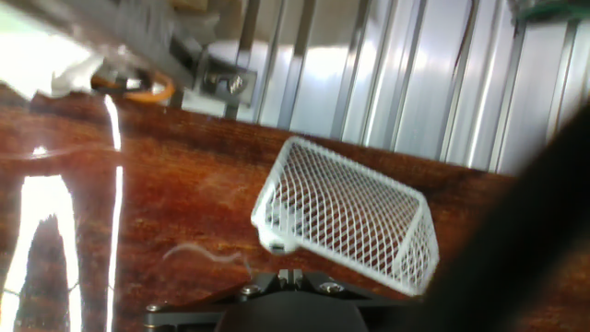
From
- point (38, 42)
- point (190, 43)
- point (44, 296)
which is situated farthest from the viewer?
point (44, 296)

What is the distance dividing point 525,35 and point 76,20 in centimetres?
30.9

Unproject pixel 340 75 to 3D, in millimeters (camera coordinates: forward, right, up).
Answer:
(309, 32, 65)

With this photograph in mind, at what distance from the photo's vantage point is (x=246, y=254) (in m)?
0.303

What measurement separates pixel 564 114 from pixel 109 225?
0.347 m

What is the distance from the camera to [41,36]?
265 millimetres

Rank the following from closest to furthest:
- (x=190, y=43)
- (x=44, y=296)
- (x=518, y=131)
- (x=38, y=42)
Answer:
(x=190, y=43) → (x=38, y=42) → (x=44, y=296) → (x=518, y=131)

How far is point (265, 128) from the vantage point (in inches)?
11.99

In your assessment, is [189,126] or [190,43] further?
[189,126]

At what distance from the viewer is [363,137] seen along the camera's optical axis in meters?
0.310

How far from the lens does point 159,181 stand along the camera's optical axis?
0.298 metres

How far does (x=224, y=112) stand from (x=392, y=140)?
0.126 m

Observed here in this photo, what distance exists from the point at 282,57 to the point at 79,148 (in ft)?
0.519

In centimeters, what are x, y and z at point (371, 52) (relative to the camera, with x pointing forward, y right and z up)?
(31.1, 5.5, 8.2)

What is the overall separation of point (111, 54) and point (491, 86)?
0.266 metres

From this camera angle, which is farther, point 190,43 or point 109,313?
point 109,313

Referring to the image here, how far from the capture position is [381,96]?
1.021 ft

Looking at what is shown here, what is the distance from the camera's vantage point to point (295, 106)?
0.307 m

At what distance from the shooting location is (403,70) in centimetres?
31.2

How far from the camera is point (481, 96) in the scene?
1.037 feet

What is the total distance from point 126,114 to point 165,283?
123mm

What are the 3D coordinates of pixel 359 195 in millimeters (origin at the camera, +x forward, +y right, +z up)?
(305, 45, -25)
